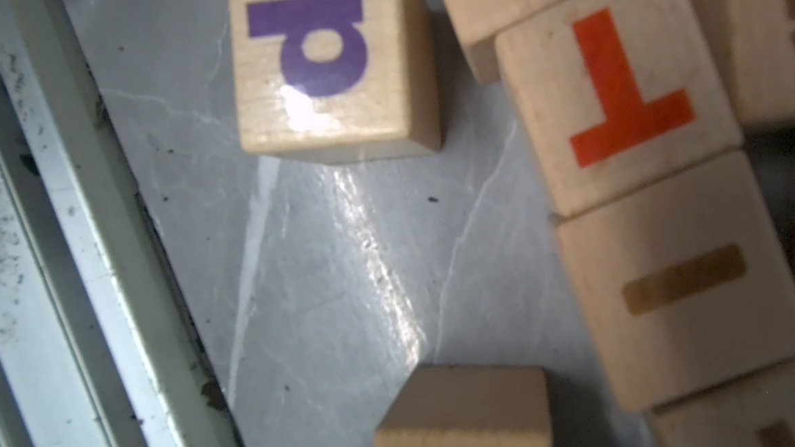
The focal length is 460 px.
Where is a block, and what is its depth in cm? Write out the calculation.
Pixel: (609, 74)
Endpoints: (523, 122), (707, 50)
Size in pixels = √((707 - 523)² + (122 - 50)²) = 198 px
Real size ≈ 2.8 cm
Distance = focal length · real size / size in pixels = 460 · 2.8 / 198 = 6.5 cm
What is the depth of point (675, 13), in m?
0.07
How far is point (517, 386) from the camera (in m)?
0.09
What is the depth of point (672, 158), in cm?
6.8
